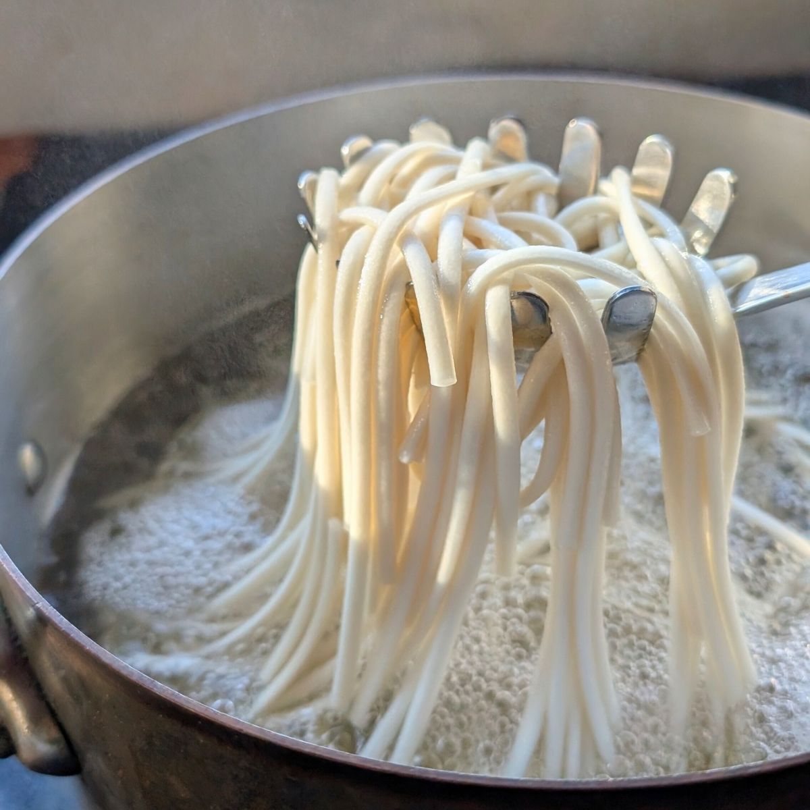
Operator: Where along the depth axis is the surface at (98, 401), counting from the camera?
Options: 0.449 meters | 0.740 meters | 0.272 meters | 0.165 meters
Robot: 0.449 meters
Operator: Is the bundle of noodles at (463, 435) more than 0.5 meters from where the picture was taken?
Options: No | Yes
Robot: No
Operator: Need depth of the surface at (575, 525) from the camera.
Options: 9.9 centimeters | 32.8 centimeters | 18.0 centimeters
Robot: 32.8 centimeters
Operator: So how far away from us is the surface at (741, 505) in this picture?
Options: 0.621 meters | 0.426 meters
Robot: 0.426 meters
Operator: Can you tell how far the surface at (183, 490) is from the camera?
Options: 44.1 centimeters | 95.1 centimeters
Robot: 44.1 centimeters
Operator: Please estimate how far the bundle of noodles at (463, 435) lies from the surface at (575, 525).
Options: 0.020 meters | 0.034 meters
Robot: 0.034 meters
